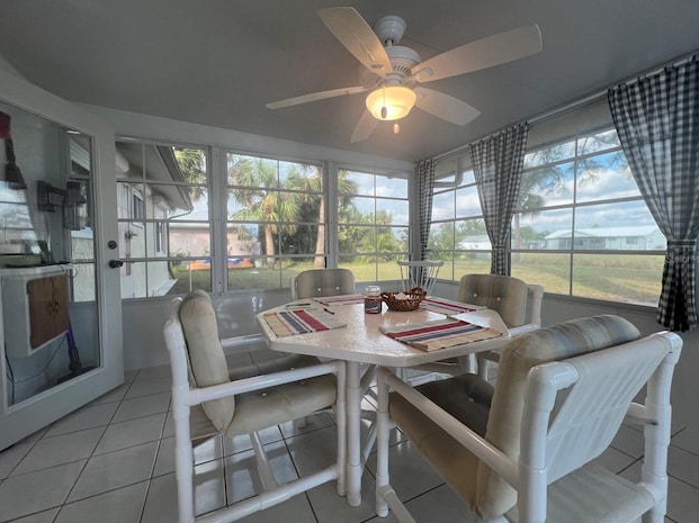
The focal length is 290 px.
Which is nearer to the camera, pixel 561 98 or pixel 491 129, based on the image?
pixel 561 98

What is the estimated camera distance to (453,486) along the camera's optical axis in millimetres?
879

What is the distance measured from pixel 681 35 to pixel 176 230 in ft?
12.8

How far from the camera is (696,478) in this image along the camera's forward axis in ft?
4.84

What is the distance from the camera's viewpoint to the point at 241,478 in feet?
4.88

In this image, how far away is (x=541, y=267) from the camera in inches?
110

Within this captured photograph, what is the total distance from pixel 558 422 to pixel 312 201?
320 centimetres

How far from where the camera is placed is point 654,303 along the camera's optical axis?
2104mm

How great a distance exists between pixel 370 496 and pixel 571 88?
3.00 m

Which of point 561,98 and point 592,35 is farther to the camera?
point 561,98

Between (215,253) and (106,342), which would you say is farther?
(215,253)

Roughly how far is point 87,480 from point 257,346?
1849 mm

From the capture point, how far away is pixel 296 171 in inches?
135

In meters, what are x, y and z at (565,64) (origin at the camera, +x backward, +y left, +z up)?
(-1.92, -1.43, 1.30)

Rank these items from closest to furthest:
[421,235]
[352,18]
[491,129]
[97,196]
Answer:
[352,18]
[97,196]
[491,129]
[421,235]

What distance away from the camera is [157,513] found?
128 centimetres

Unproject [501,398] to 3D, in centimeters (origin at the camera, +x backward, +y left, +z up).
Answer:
(-68, -35, -32)

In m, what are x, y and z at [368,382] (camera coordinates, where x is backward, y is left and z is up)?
(-1.44, -0.09, -0.60)

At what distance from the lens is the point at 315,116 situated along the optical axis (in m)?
2.66

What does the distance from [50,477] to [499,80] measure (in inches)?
141

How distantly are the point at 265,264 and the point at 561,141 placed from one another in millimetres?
3133

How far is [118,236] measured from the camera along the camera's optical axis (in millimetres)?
2514

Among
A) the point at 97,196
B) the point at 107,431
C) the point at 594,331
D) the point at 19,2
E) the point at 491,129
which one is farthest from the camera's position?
the point at 491,129
